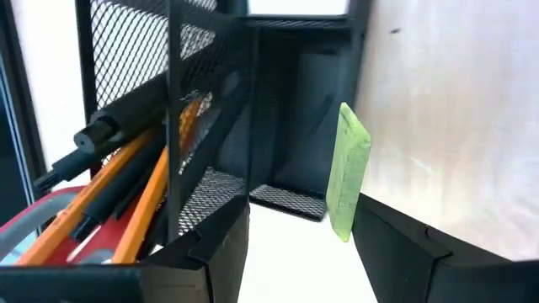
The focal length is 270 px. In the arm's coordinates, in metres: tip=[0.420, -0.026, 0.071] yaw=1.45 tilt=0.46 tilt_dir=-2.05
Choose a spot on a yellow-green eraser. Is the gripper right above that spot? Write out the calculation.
Yellow-green eraser: pixel (352, 140)
Going straight down, the gripper lands at: (337, 163)
Error right in the image ≈ 0.022 m
Error up in the image ≈ 0.027 m
Image right, in the arm's axes = (cos(yaw), sin(yaw)) = (cos(1.45), sin(1.45)) = (0.121, 0.993)
Image up, in the arm's axes = (-sin(yaw), cos(yaw)) = (-0.993, 0.121)
Move = error right × image right + error up × image up = 0.022 × (0.121, 0.993) + 0.027 × (-0.993, 0.121) = (-0.024, 0.025) m
New position = tip + move = (0.420, -0.026) + (-0.024, 0.025) = (0.396, -0.001) m
Length of the move = √((-0.024)² + 0.025²) = 0.035 m
Lined up (within 0.02 m)? 0.035 ≥ 0.02, so no
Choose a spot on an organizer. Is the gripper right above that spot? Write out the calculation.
Organizer: pixel (174, 51)
Going straight down, the gripper lands at: (337, 163)
Error right in the image ≈ -0.040 m
Error up in the image ≈ 0.057 m
Image right, in the arm's axes = (cos(yaw), sin(yaw)) = (cos(1.45), sin(1.45)) = (0.121, 0.993)
Image up, in the arm's axes = (-sin(yaw), cos(yaw)) = (-0.993, 0.121)
Move = error right × image right + error up × image up = -0.040 × (0.121, 0.993) + 0.057 × (-0.993, 0.121) = (-0.061, -0.033) m
New position = tip + move = (0.420, -0.026) + (-0.061, -0.033) = (0.359, -0.059) m
Length of the move = √((-0.061)² + (-0.033)²) = 0.069 m
Lined up (within 0.02 m)? 0.069 ≥ 0.02, so no
